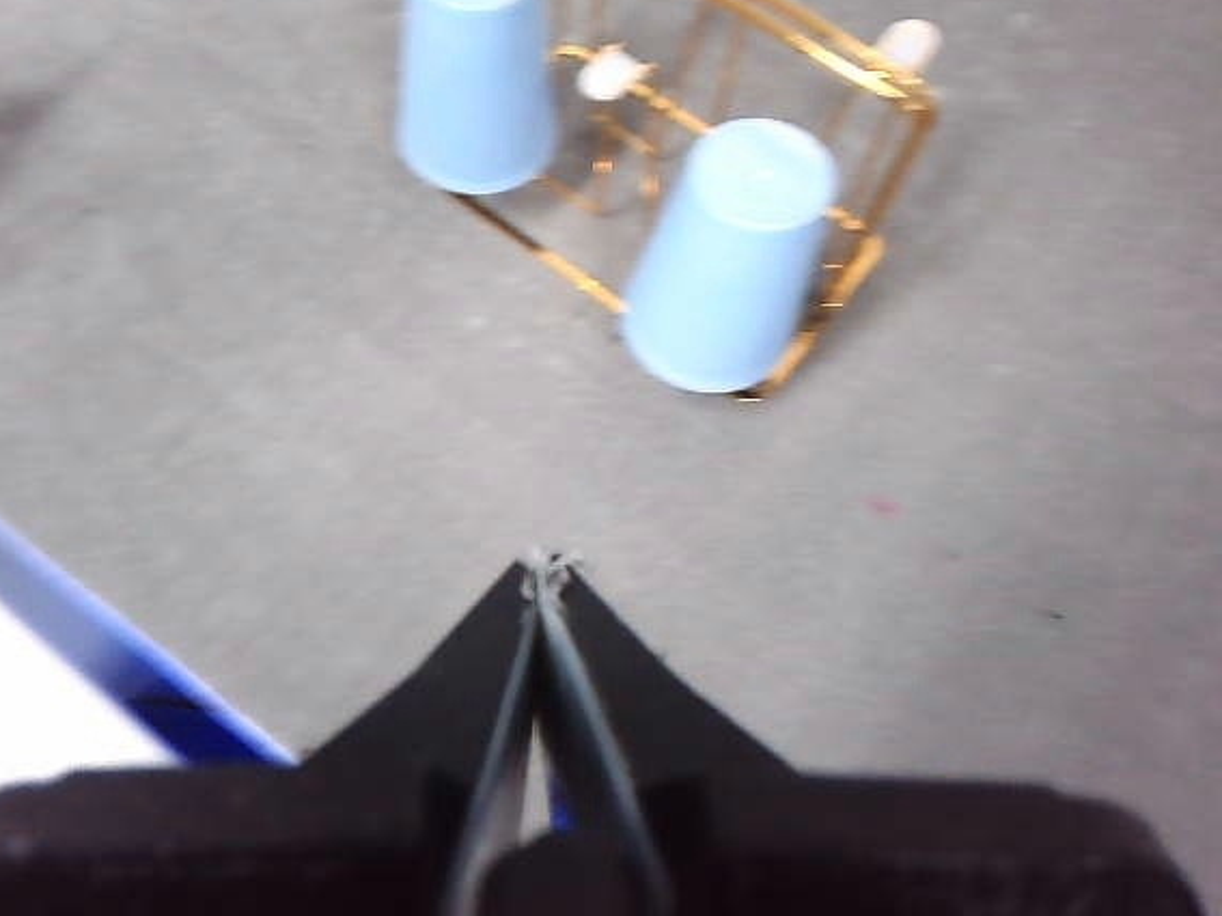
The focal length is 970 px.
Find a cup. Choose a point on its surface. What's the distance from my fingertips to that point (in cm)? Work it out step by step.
Where the fingertips would meet: pixel (548, 583), depth ≈ 13.4 cm
Cup: pixel (477, 106), depth ≈ 44.1 cm
Ahead = object depth - fingertip depth = 44.1 - 13.4 = 30.7 cm
Right of the fingertips ≈ -3.3 cm
Down from the fingertips ≈ -15.7 cm
Distance = sqrt(ahead^2 + right^2 + down^2) = sqrt(30.7^2 + (-3.3)^2 + (-15.7)^2) = 34.6 cm
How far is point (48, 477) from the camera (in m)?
0.472
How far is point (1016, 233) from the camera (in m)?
0.539
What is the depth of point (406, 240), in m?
0.533
